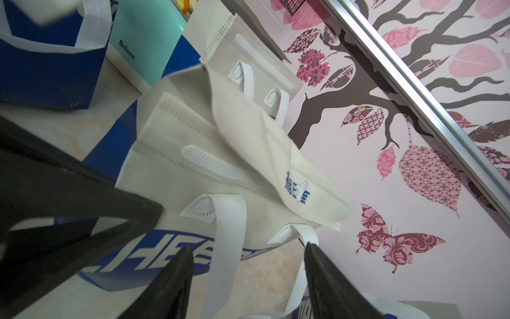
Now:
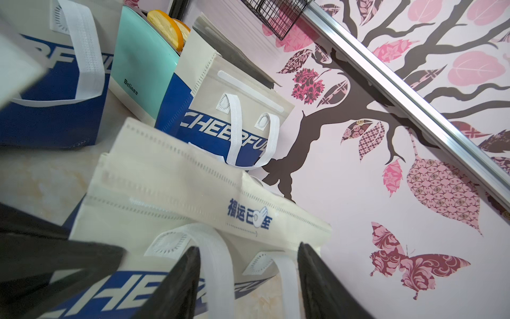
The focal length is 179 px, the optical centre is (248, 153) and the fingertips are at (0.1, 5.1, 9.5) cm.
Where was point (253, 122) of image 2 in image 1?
[262, 97]
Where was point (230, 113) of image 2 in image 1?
[243, 83]
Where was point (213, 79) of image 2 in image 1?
[229, 43]
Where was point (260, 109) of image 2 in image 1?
[271, 84]
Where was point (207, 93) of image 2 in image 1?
[222, 59]
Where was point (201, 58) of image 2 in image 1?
[214, 21]
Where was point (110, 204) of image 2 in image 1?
[159, 154]
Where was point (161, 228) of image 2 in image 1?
[202, 190]
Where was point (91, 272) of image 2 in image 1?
[134, 225]
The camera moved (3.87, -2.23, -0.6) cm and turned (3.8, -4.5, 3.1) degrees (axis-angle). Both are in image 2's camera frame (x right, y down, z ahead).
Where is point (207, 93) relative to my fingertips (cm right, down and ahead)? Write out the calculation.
Same point in image 1: (222, 59)
Lens distortion: small
Corrected for the turn = (222, 59) rotated by (-3.8, 4.5, -3.1) degrees = (232, 76)
Disparity in x = 232 − 207 = 25 px
Pixels from centre = 232 − 248 = -16 px
Depth = (focal length × move right − pixels from centre × move ahead) / disparity = (179 × 3.87 − (-16) × (-0.6)) / 25 = (692.73 − 9.6) / 25 = 683.13 / 25 = 27.3 cm
Right of the camera ≈ -6.2 cm
Down from the camera ≈ -8.4 cm
Offset = (right, down, depth) − fingertips = (-6.2, -8.4, 27.3) − (0.1, 5.1, 9.5) = (-6.3, -13.5, 17.8) cm
Would closing now pinch that exact spot? no
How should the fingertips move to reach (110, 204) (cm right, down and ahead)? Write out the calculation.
Same point in image 1: (159, 154)
Lens distortion: small
Corrected for the turn = (159, 154) rotated by (-3.8, 4.5, -3.1) degrees = (176, 170)
Disparity in x = 176 − 110 = 66 px
Pixels from centre = 176 − 248 = -72 px
Depth = (focal length × move right − pixels from centre × move ahead) / disparity = (179 × 3.87 − (-72) × (-0.6)) / 66 = (692.73 − 43.2) / 66 = 649.53 / 66 = 9.8 cm
Right of the camera ≈ -7.6 cm
Down from the camera ≈ 2.6 cm
Offset = (right, down, depth) − fingertips = (-7.6, 2.6, 9.8) − (0.1, 5.1, 9.5) = (-7.7, -2.5, 0.3) cm
Would closing now pinch that exact spot? no
